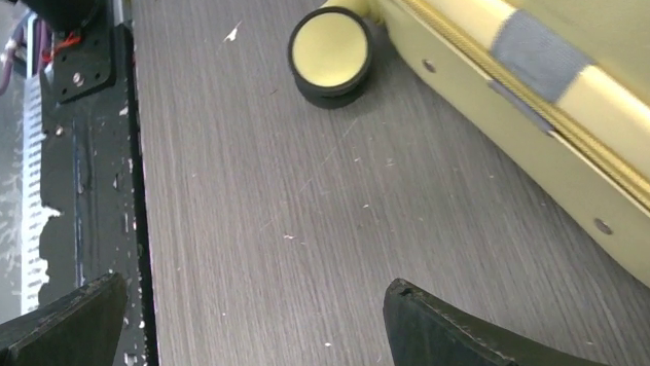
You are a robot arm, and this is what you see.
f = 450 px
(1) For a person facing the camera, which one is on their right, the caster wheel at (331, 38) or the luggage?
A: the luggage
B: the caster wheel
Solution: B: the caster wheel
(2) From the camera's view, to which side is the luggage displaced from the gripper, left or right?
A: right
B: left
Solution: A: right
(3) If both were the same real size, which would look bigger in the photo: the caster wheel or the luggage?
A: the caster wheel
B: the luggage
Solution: B: the luggage
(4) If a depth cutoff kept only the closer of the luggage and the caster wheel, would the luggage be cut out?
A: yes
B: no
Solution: B: no
